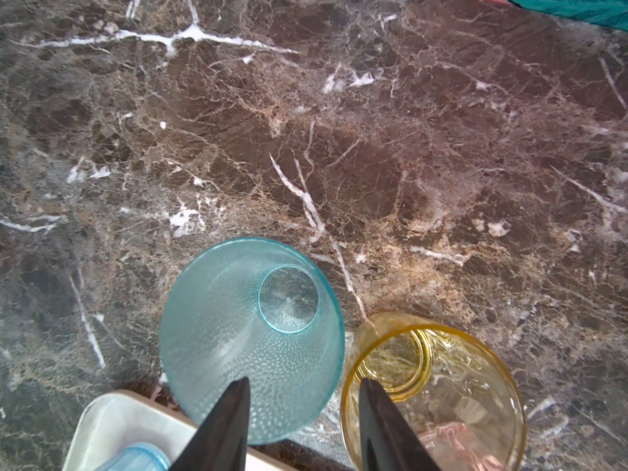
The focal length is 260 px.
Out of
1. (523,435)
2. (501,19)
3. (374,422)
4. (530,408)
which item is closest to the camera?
(374,422)

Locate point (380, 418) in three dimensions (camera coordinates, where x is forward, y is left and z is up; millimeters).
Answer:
(74, -19, -48)

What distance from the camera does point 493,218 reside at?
21.9 cm

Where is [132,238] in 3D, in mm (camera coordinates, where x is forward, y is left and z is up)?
(232, 165, -3)

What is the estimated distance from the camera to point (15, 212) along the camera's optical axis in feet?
0.787

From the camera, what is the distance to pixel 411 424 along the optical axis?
210 mm

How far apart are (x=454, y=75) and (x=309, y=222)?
0.545ft

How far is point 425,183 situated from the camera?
22.3 cm

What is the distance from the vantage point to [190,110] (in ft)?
0.782

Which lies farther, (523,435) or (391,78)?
(391,78)

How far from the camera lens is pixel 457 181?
222mm

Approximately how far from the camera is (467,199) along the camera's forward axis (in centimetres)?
22.1

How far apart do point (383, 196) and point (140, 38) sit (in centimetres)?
26.5

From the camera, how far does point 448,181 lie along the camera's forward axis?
22.3cm

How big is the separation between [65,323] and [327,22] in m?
0.346

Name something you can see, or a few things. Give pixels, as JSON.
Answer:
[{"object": "amber glass", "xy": [459, 407]}, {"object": "frosted teal glass", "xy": [246, 338]}]

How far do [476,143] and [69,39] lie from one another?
38.6cm
